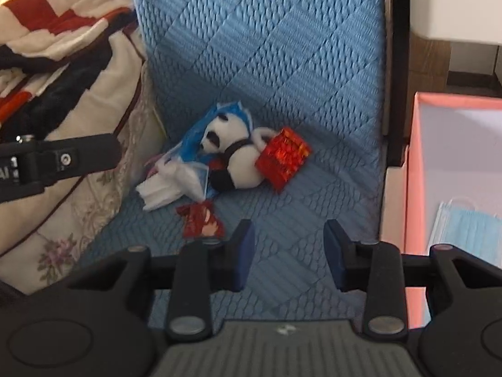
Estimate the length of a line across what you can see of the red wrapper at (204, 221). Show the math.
True span: about 4.4 cm
Opposite edges: (183, 226), (218, 218)
Apparent span = sqrt((218 - 183)^2 + (226 - 218)^2) = 36 px
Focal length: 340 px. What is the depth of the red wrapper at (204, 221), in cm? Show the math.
Depth = focal length * true span / apparent span = 340 * 4.4 / 36 = 41.6 cm
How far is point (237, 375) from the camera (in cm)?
4.4
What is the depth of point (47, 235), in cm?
34.0
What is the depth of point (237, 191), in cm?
46.4
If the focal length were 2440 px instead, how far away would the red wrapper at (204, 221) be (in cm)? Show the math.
Depth = focal length * true span / apparent span = 2440 * 4.4 / 36 = 298.2 cm
